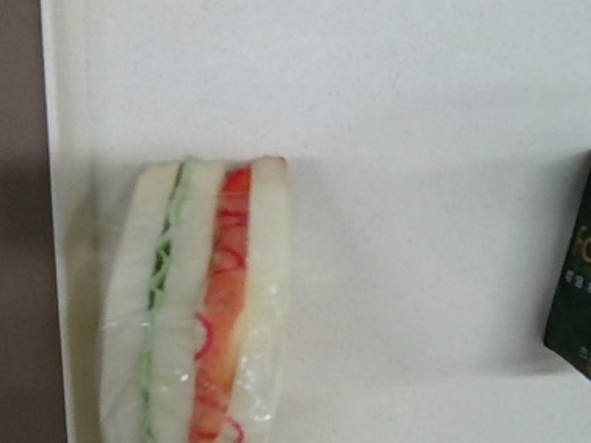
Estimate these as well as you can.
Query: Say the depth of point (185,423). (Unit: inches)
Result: roughly 5.3 inches
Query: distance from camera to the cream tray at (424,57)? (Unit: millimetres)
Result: roughly 206 millimetres
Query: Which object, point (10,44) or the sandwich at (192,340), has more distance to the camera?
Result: point (10,44)
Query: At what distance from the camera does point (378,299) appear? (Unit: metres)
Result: roughly 0.219 metres
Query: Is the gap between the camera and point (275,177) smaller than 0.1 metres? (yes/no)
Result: no
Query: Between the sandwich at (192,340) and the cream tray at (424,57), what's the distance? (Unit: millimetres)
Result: roughly 123 millimetres
